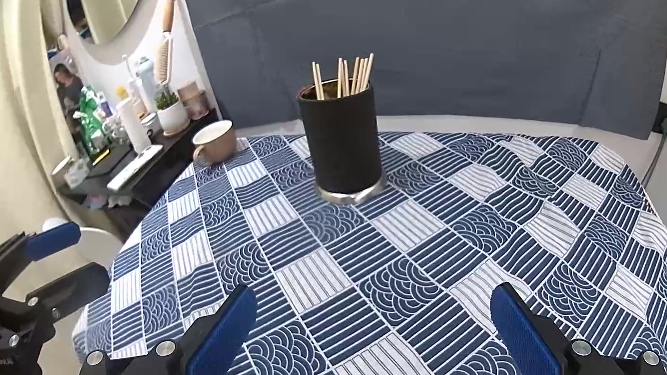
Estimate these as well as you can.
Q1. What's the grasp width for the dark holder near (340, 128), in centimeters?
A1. 9.8

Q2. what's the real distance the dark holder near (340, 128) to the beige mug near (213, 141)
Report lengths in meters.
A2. 0.338

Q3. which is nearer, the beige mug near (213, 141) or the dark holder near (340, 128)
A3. dark holder

